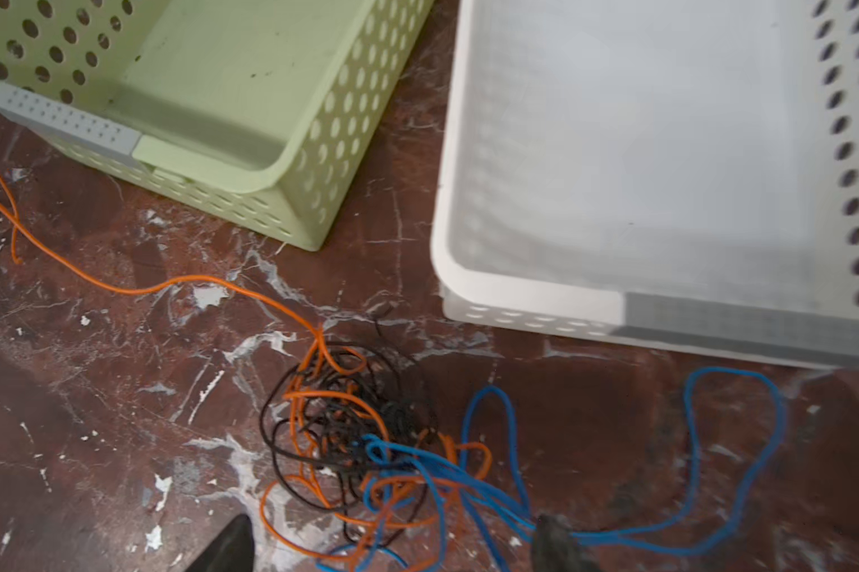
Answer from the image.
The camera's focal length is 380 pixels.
Input: From the camera's view, to reach the white basket near [692, 169], which way must the green basket near [213, 87] travel horizontally?
Output: Right
Input: fingertips past the white basket near [692, 169] after moving the gripper 5 in forward?
Output: No
